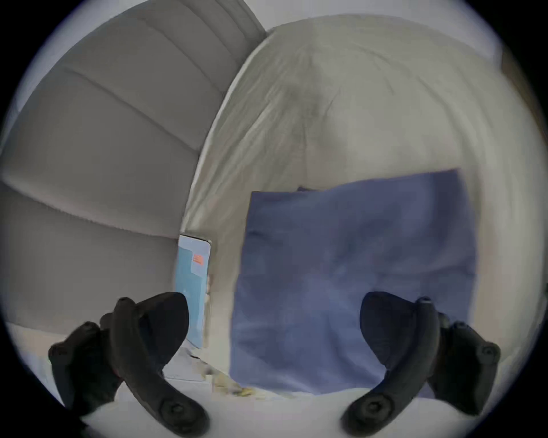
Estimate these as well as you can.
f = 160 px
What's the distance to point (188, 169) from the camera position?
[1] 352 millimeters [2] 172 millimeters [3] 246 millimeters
3
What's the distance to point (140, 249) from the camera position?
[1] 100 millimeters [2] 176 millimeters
2
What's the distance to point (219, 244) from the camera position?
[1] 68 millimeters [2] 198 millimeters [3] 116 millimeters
2
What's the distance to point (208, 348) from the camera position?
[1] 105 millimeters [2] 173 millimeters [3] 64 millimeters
2
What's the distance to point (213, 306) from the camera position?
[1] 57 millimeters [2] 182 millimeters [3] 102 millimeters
2
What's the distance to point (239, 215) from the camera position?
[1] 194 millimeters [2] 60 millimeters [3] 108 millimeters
1
